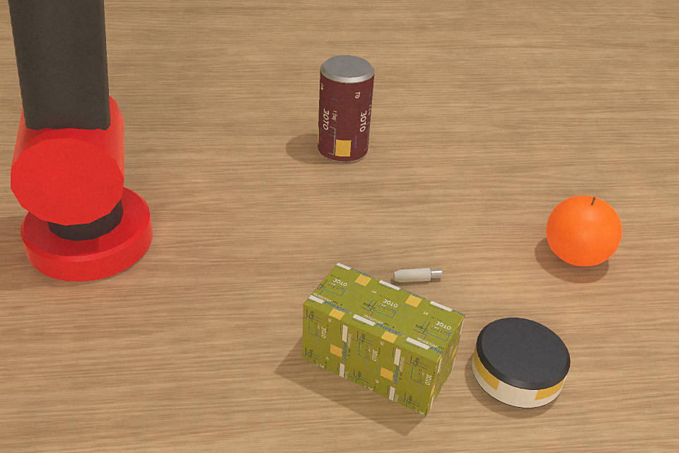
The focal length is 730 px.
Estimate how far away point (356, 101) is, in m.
0.88
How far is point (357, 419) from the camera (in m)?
0.64
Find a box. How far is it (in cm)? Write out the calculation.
Pixel: (381, 337)
Opposite edges: (306, 300), (452, 368)
Apparent size = √((452 − 306)² + (368 − 300)²) = 161 px
Real size ≈ 14.5 cm
Depth = focal length × real size / apparent size = 730 × 14.5 / 161 = 65.7 cm
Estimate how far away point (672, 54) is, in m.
1.23
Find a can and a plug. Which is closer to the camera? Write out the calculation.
Can: pixel (520, 362), depth ≈ 65.3 cm
Plug: pixel (416, 274), depth ≈ 76.8 cm
Compare the depths: 65.3 < 76.8
Closer to the camera: can
